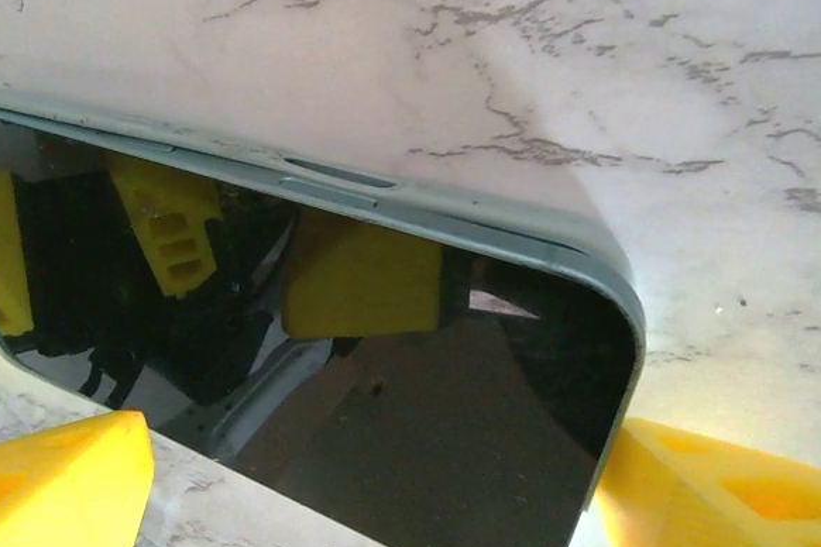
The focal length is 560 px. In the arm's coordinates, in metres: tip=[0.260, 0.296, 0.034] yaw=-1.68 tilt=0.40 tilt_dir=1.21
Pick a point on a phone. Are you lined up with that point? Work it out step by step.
Phone: pixel (405, 353)
Where the gripper would land: (394, 407)
Gap right in the picture ≈ 0.002 m
Gap up in the picture ≈ 0.012 m
Picture right, in the arm's axes = (cos(yaw), sin(yaw)) = (cos(-1.68), sin(-1.68)) = (-0.109, -0.994)
Picture up, in the arm's axes = (-sin(yaw), cos(yaw)) = (0.994, -0.109)
Move = gap right × picture right + gap up × picture up = 0.002 × (-0.109, -0.994) + 0.012 × (0.994, -0.109) = (0.012, -0.003) m
New position = tip + move = (0.260, 0.296) + (0.012, -0.003) = (0.272, 0.293) m
Length of the move = √(0.012² + (-0.003)²) = 0.012 m
Lined up (within 0.02 m)? 0.012 < 0.02, so yes
